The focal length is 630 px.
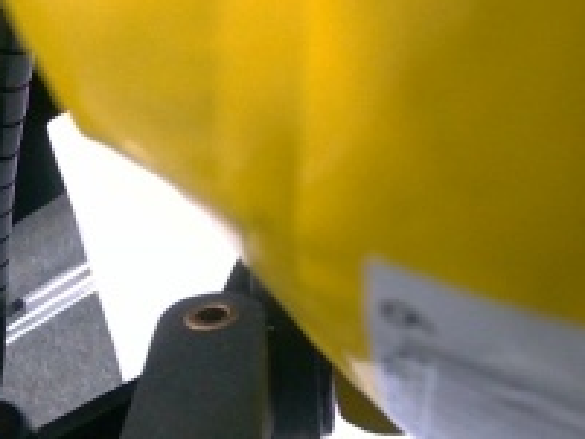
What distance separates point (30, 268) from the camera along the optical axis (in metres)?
1.452

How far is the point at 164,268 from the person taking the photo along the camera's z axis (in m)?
0.304

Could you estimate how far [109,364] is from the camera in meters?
1.237

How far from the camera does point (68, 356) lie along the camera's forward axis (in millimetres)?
1281

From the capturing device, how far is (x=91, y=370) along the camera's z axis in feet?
4.077

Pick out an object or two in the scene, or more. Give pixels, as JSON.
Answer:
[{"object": "white printed label", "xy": [528, 396]}]

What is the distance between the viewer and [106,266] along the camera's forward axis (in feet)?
1.056

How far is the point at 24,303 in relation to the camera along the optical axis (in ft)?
4.581

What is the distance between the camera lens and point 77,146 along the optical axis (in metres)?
0.399

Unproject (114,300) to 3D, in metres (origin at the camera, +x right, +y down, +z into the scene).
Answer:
(-0.079, 0.036, 0.305)

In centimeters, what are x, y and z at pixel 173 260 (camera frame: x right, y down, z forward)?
(-5.4, 1.8, 30.6)
